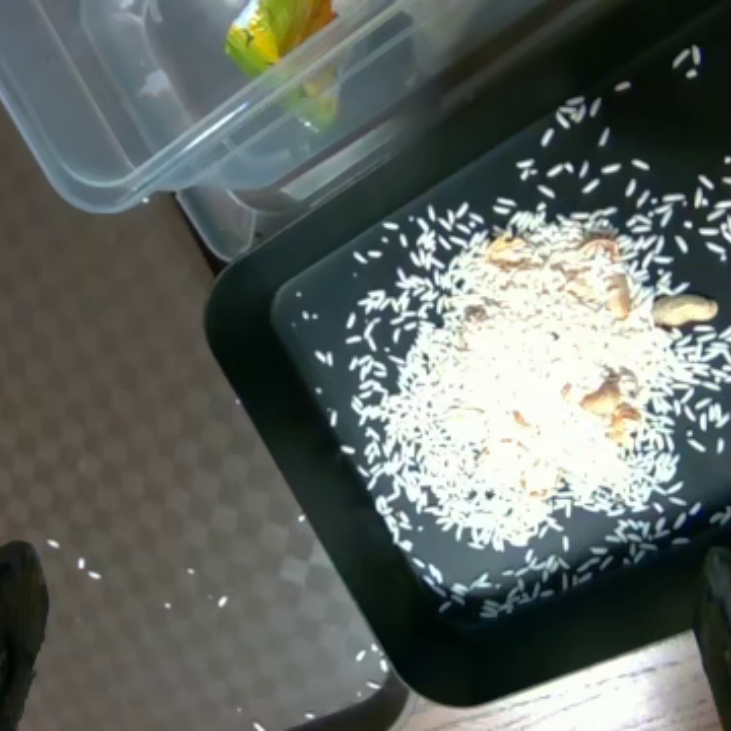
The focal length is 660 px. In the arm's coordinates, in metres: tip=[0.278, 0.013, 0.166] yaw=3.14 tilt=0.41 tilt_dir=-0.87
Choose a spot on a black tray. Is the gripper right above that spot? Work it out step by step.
Black tray: at (267, 348)
Spot straight below the gripper: (481, 401)
Error right in the picture ~ -0.089 m
Error up in the picture ~ 0.019 m
Picture right, in the arm's axes = (cos(yaw), sin(yaw)) = (cos(3.14), sin(3.14)) = (-1.000, 0.002)
Picture up, in the arm's axes = (-sin(yaw), cos(yaw)) = (-0.002, -1.000)
Move = error right * picture right + error up * picture up = -0.089 * (-1.000, 0.002) + 0.019 * (-0.002, -1.000) = (0.089, -0.019) m
New position = tip + move = (0.278, 0.013) + (0.089, -0.019) = (0.367, -0.006) m
Distance to move = sqrt(0.089**2 + (-0.019)**2) = 0.091 m
Lined up (within 0.02 m)? 0.091 >= 0.02, so no
